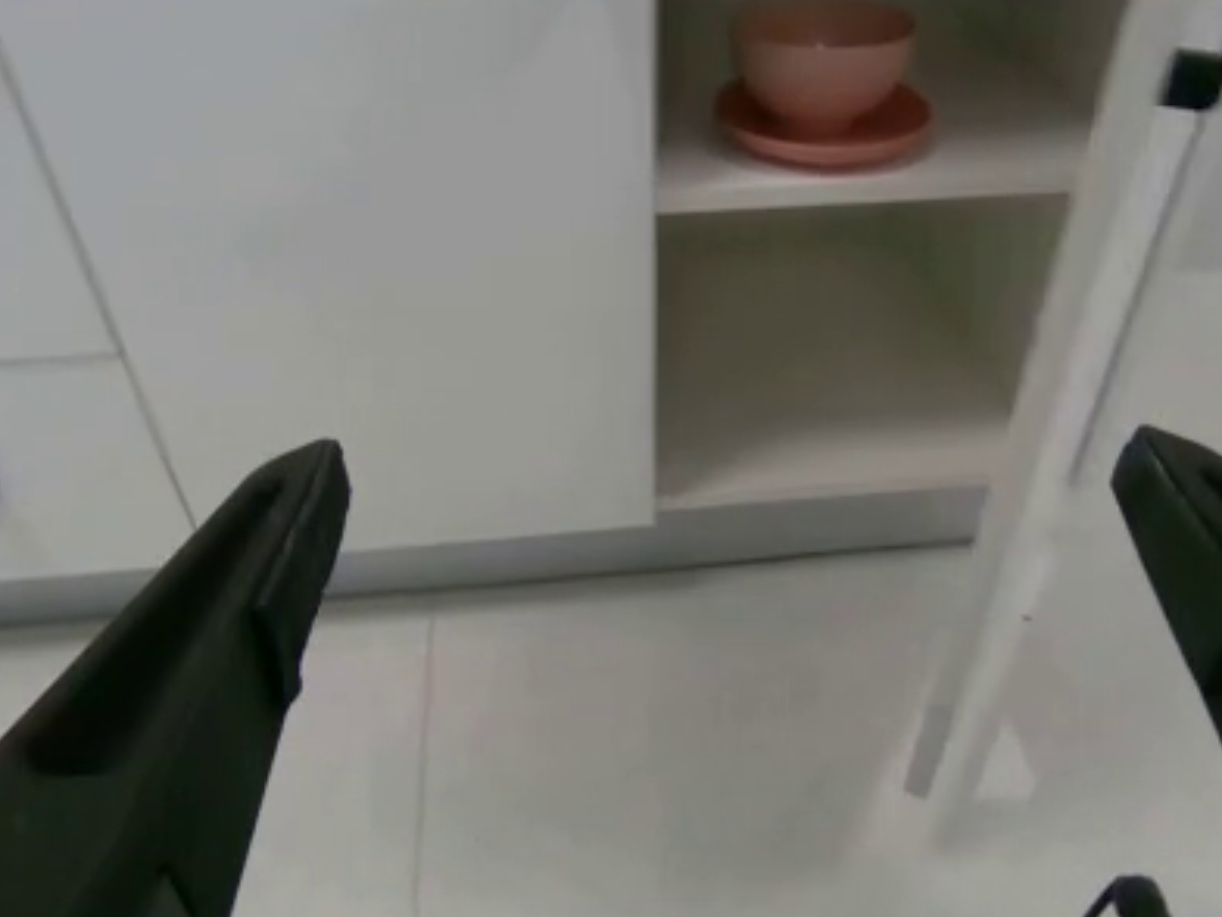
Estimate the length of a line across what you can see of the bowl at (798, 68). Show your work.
Real size ≈ 12.3 cm
Edge pixels: (740, 68), (905, 68)
Size in the image = 905 − 740 = 165 px
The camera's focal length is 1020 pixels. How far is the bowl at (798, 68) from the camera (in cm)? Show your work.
Depth = focal length × real size ÷ size in the image = 1020 × 12.3 ÷ 165 = 76.0 cm
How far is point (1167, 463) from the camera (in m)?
0.12
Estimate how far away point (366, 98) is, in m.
0.64
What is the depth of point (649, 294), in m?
0.76
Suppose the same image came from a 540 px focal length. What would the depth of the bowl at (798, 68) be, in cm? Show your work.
Depth = focal length × real size ÷ size in the image = 540 × 12.3 ÷ 165 = 40.3 cm
